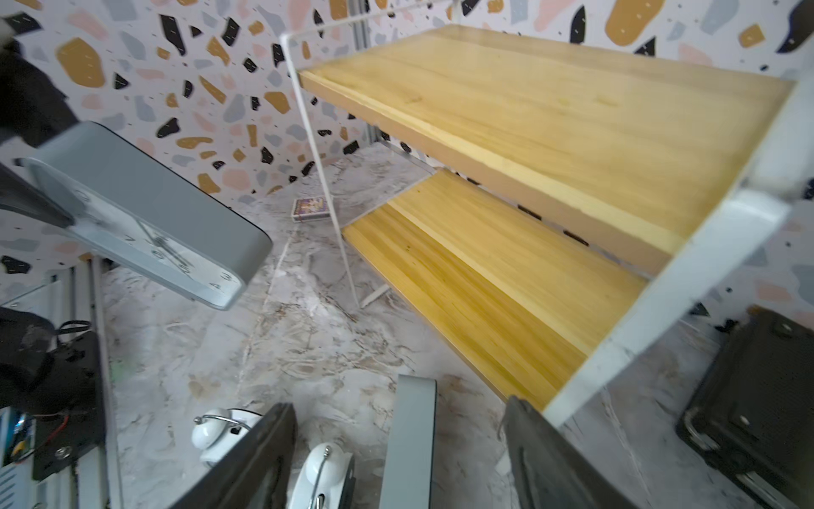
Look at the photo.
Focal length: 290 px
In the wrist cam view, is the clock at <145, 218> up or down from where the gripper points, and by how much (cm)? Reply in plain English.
Go 1.7 cm up.
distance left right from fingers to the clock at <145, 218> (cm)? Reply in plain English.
Looks like 18.7 cm to the left.
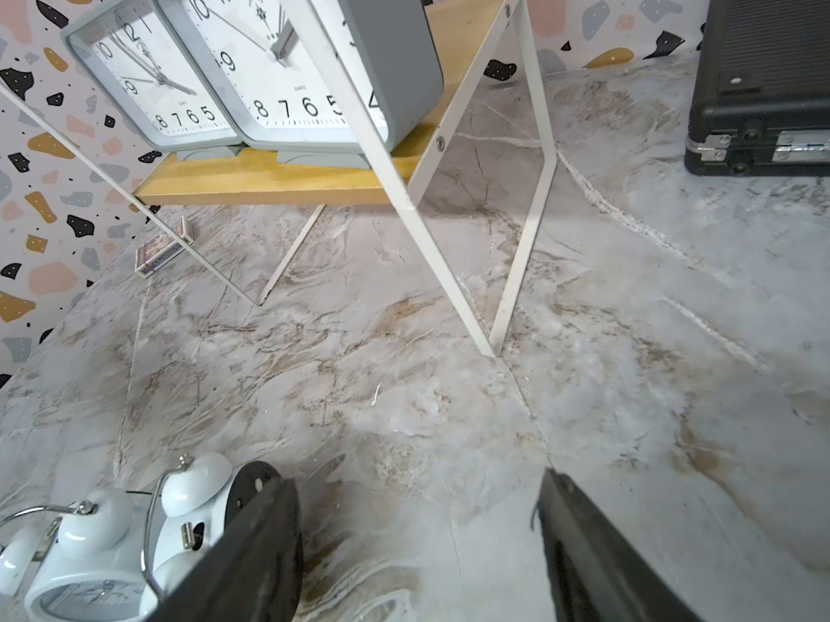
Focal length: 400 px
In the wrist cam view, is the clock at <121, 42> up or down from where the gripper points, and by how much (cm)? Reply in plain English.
Go 9.6 cm up.
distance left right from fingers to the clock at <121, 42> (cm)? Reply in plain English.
Looks like 20.6 cm to the left.
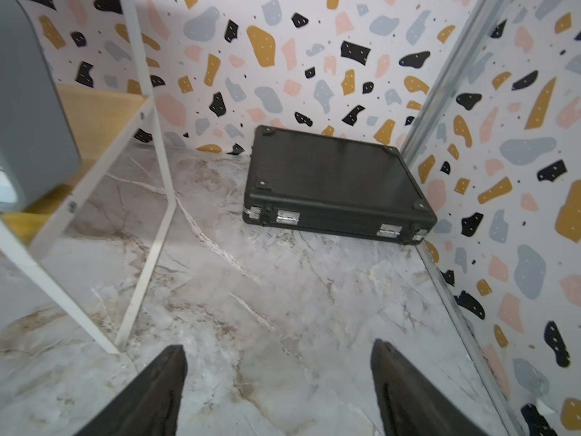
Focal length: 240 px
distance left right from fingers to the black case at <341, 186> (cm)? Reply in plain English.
Looks like 9.4 cm to the right.
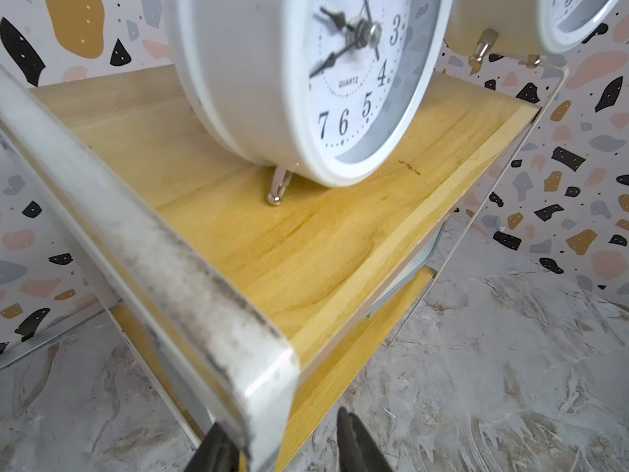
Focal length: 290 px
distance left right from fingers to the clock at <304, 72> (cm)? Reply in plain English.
Looks like 0.3 cm to the right.
